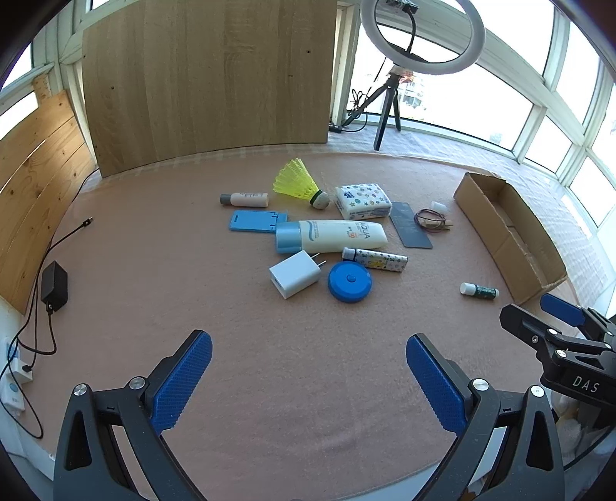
### Judging by the image, how wide do you think the white charger near (298, 272) is (millimetres)? A rough figure will do. Digits only.
50

### Tell me how far into the scene the white charger near (298, 272) sits, measured from the camera. (in millimetres) A rough figure will do. Digits only.
252

